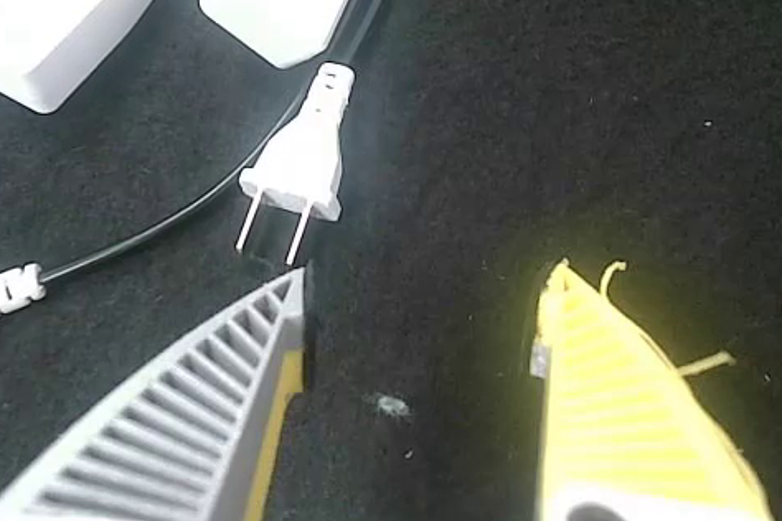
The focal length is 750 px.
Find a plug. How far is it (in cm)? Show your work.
Location: (296, 173)
Opposite edges: (258, 158), (340, 166)
Span in the image = √((340 − 258)² + (166 − 158)²) = 82 px
Real span ≈ 2.0 cm
Depth = focal length × real span ÷ span in the image = 750 × 2.0 ÷ 82 = 18.3 cm
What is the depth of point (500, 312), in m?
0.174
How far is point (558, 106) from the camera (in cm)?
19.5
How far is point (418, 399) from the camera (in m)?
0.167
